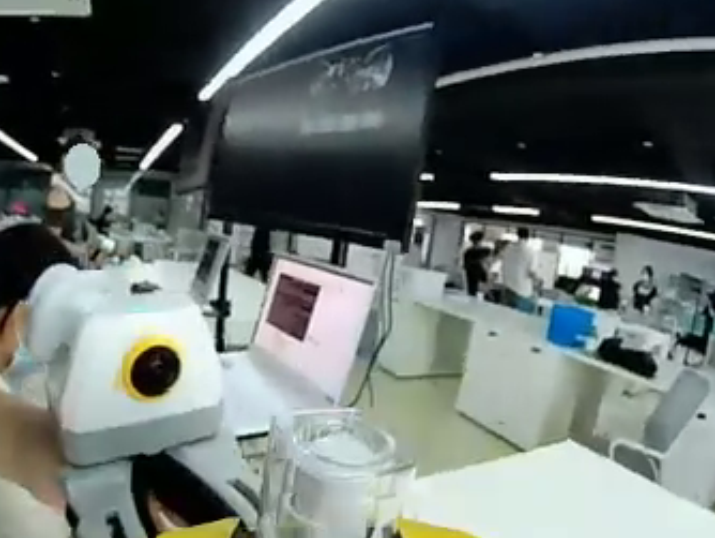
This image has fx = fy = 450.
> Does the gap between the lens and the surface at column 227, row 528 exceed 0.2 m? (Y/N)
N
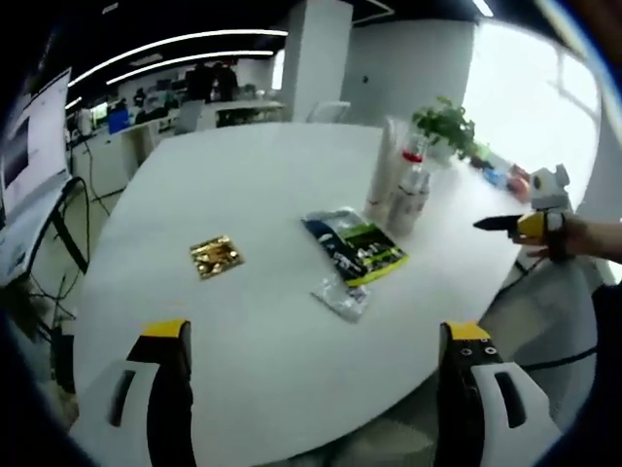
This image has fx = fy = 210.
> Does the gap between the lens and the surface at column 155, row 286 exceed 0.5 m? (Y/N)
N
